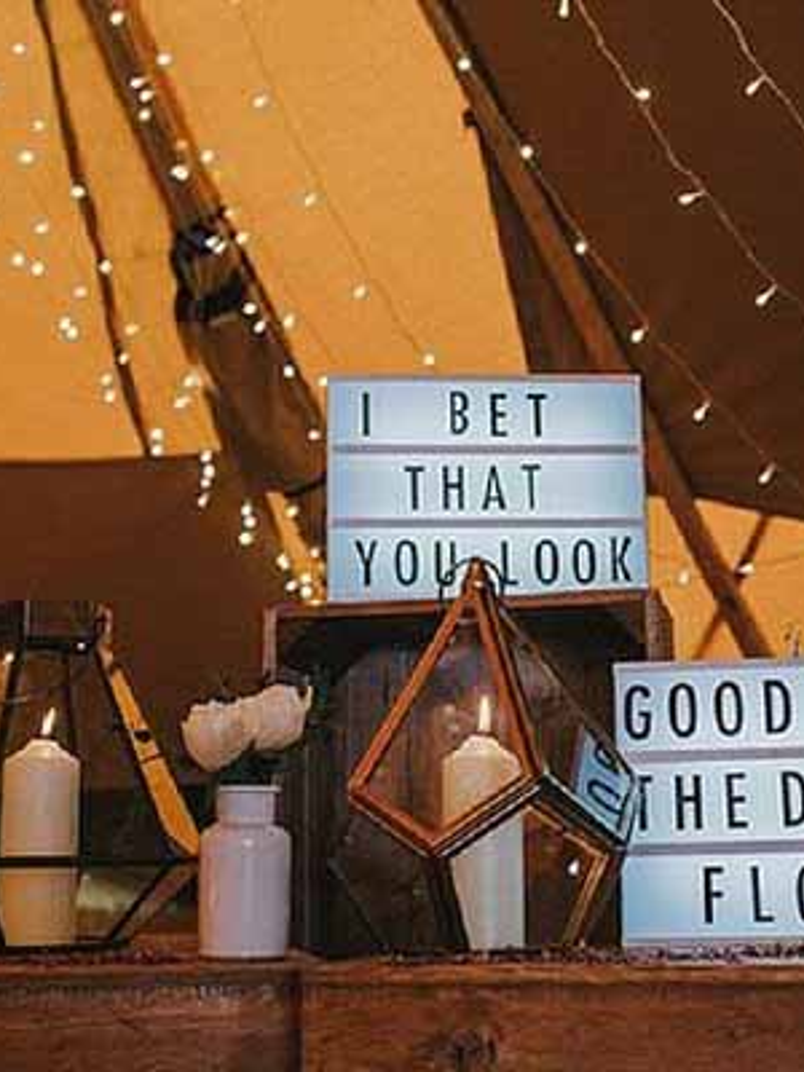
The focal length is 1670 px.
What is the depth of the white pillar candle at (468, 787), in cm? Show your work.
Edges: (479, 694), (487, 951)
True size ≈ 19.3 cm
Size in the image = √((487 − 479)² + (951 − 694)²) = 257 px
Depth = focal length × true size / size in the image = 1670 × 19.3 / 257 = 125.4 cm
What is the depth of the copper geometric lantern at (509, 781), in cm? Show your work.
Edges: (485, 564), (485, 953)
True size ≈ 29.5 cm
Size in the image = 953 − 564 = 389 px
Depth = focal length × true size / size in the image = 1670 × 29.5 / 389 = 126.6 cm
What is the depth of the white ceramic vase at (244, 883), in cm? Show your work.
Edges: (244, 784), (244, 960)
True size ≈ 13.0 cm
Size in the image = 960 − 784 = 176 px
Depth = focal length × true size / size in the image = 1670 × 13.0 / 176 = 123.4 cm
